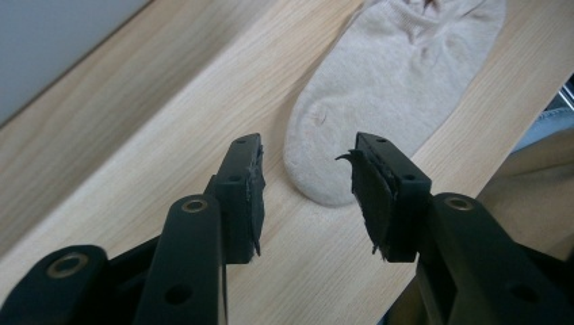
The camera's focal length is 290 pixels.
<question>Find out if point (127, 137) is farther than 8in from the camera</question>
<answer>No</answer>
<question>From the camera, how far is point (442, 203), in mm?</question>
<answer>Maybe 74mm.</answer>
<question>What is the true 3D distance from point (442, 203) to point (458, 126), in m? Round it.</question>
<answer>They're about 0.15m apart.</answer>
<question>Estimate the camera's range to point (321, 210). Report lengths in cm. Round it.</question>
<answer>The depth is 17cm.</answer>
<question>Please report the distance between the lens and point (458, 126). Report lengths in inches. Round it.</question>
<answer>Somewhere near 8in.</answer>
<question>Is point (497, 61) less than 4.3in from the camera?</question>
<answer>No</answer>
